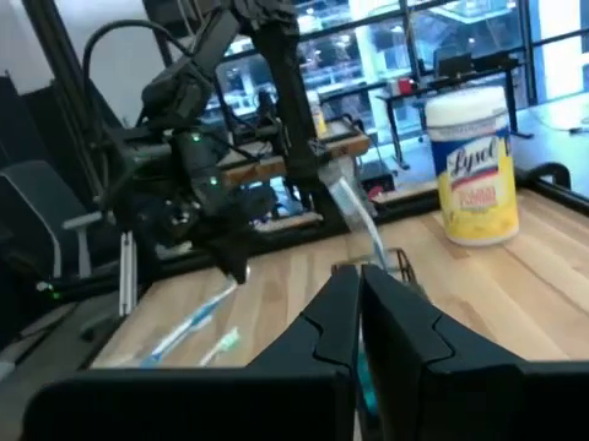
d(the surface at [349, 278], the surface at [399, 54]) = 468.3 cm.
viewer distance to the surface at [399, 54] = 425.3 cm.
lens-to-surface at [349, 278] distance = 9.3 cm.
